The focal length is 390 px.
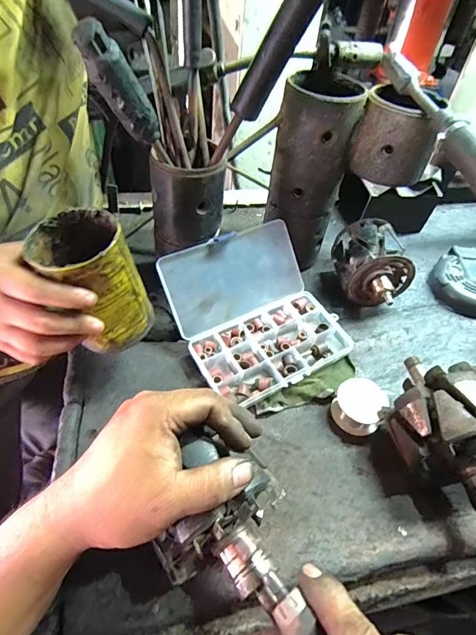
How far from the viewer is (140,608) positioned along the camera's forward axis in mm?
296

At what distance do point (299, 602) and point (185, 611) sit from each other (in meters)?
0.114

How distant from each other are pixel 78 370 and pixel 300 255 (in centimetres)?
30.8

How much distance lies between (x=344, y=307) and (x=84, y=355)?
0.332 metres

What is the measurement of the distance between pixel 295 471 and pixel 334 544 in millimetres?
70

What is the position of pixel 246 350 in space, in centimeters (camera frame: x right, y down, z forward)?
(1.0, 3.8, 44.9)

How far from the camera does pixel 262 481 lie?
0.928 ft

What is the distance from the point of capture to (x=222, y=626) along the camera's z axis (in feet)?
1.028

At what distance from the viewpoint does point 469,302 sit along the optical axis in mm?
533

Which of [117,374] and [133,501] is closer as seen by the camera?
[133,501]

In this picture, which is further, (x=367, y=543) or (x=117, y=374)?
(x=117, y=374)

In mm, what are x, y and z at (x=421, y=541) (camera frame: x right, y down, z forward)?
(164, 200, 347)

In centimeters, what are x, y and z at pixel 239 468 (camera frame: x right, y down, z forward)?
(0.1, 10.3, 26.3)

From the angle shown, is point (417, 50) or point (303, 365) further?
point (417, 50)

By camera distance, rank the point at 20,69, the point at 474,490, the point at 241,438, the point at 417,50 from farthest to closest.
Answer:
the point at 417,50 > the point at 20,69 > the point at 474,490 > the point at 241,438

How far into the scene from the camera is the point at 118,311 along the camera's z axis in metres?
0.344

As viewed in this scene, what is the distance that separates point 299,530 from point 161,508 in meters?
0.165

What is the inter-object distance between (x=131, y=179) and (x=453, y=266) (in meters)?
0.507

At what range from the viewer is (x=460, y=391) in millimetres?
338

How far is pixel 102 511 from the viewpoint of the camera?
0.242m

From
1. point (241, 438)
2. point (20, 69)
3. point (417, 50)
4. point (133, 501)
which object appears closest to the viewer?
point (133, 501)

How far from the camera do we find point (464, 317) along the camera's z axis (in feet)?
1.741

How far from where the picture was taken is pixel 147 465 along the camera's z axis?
0.814ft
